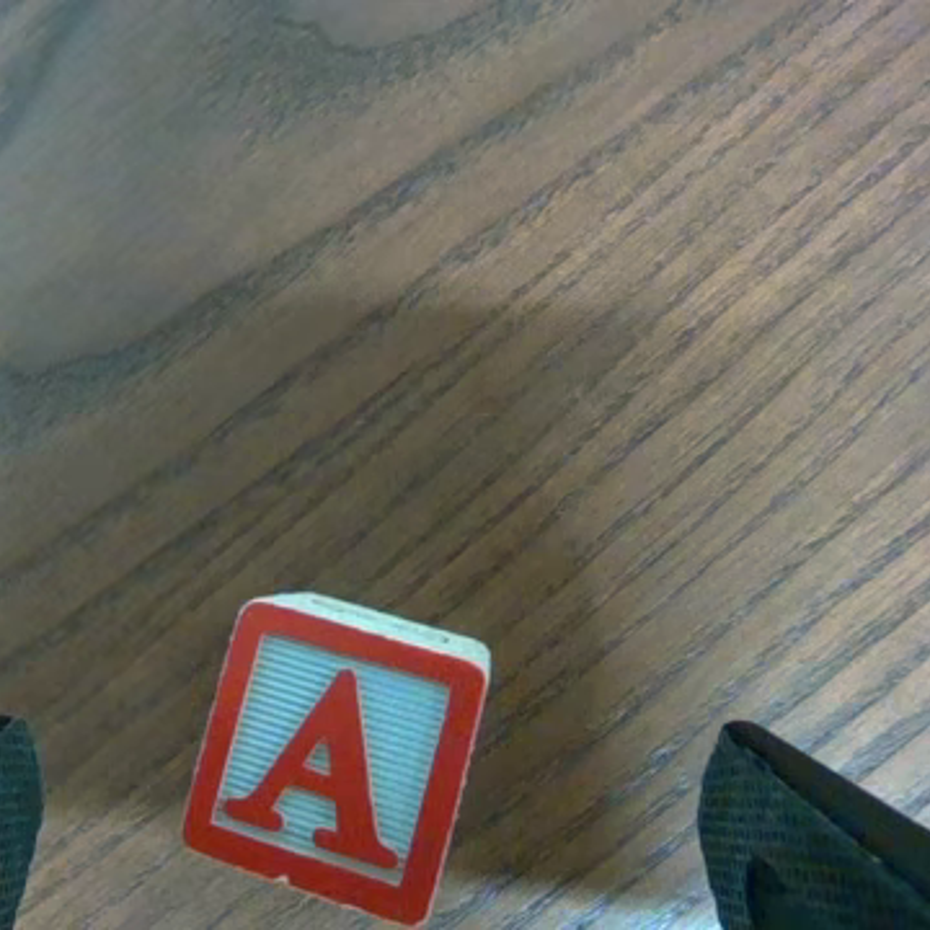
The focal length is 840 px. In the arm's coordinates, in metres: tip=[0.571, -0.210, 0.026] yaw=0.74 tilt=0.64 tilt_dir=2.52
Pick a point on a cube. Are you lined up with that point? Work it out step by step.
Cube: at (352, 685)
Spot straight below the gripper: (355, 763)
Gap right in the image: about 0.000 m
Gap up in the image: about 0.008 m
Image right, in the arm's axes = (cos(yaw), sin(yaw)) = (cos(0.74), sin(0.74)) = (0.738, 0.674)
Image up, in the arm's axes = (-sin(yaw), cos(yaw)) = (-0.674, 0.738)
Move = gap right * image right + gap up * image up = 0.000 * (0.738, 0.674) + 0.008 * (-0.674, 0.738) = (-0.005, 0.006) m
New position = tip + move = (0.571, -0.210) + (-0.005, 0.006) = (0.566, -0.204) m
Distance to move = sqrt((-0.005)^2 + 0.006^2) = 0.008 m
Lined up (within 0.02 m)? 0.008 < 0.02, so yes
